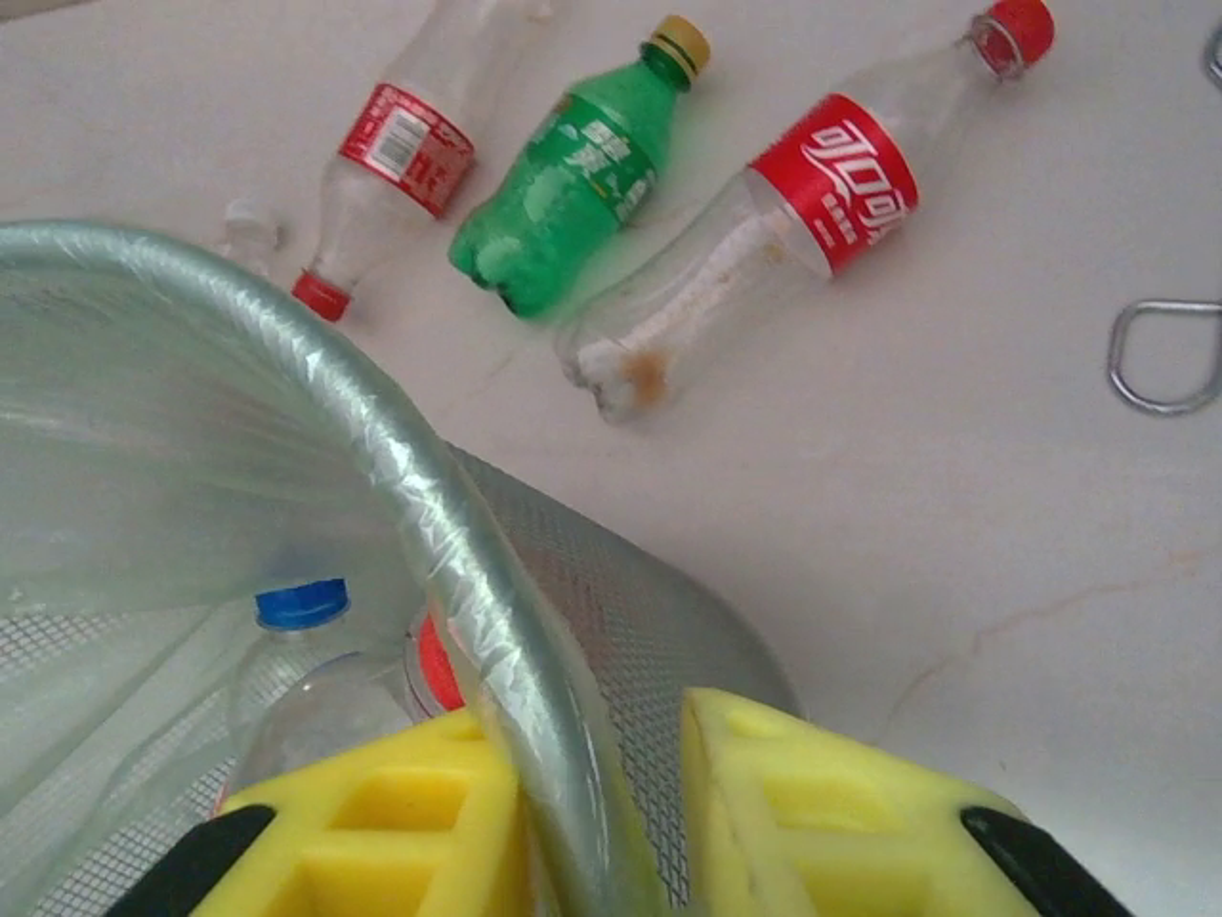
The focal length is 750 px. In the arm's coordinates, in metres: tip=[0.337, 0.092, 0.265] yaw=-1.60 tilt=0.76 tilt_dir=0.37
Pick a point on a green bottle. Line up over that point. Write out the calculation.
Green bottle: pixel (571, 182)
Spot straight below the gripper: (815, 657)
Error right in the picture ~ -0.092 m
Error up in the picture ~ 0.213 m
Picture right, in the arm's axes = (cos(yaw), sin(yaw)) = (cos(-1.60), sin(-1.60)) = (-0.029, -1.000)
Picture up, in the arm's axes = (-sin(yaw), cos(yaw)) = (1.000, -0.029)
Move = error right * picture right + error up * picture up = -0.092 * (-0.029, -1.000) + 0.213 * (1.000, -0.029) = (0.216, 0.086) m
Target = tip + move = (0.337, 0.092) + (0.216, 0.086) = (0.553, 0.178) m
Length of the move = sqrt(0.216**2 + 0.086**2) = 0.232 m
Lined up before moving (within 0.02 m)? 0.232 >= 0.02, so no
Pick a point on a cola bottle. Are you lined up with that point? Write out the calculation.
Cola bottle: pixel (762, 230)
Spot straight below the gripper: (815, 657)
Error right in the picture ~ -0.005 m
Error up in the picture ~ 0.172 m
Picture right, in the arm's axes = (cos(yaw), sin(yaw)) = (cos(-1.60), sin(-1.60)) = (-0.029, -1.000)
Picture up, in the arm's axes = (-sin(yaw), cos(yaw)) = (1.000, -0.029)
Move = error right * picture right + error up * picture up = -0.005 * (-0.029, -1.000) + 0.172 * (1.000, -0.029) = (0.172, 0.000) m
Target = tip + move = (0.337, 0.092) + (0.172, 0.000) = (0.509, 0.092) m
Length of the move = sqrt(0.172**2 + 0.000**2) = 0.172 m
Lined up (within 0.02 m)? 0.172 >= 0.02, so no
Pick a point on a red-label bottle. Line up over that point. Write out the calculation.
Red-label bottle: pixel (392, 163)
Spot straight below the gripper: (815, 657)
Error right in the picture ~ -0.195 m
Error up in the picture ~ 0.248 m
Picture right, in the arm's axes = (cos(yaw), sin(yaw)) = (cos(-1.60), sin(-1.60)) = (-0.029, -1.000)
Picture up, in the arm's axes = (-sin(yaw), cos(yaw)) = (1.000, -0.029)
Move = error right * picture right + error up * picture up = -0.195 * (-0.029, -1.000) + 0.248 * (1.000, -0.029) = (0.254, 0.188) m
Target = tip + move = (0.337, 0.092) + (0.254, 0.188) = (0.591, 0.280) m
Length of the move = sqrt(0.254**2 + 0.188**2) = 0.316 m
Lined up before moving (within 0.02 m)? 0.316 >= 0.02, so no
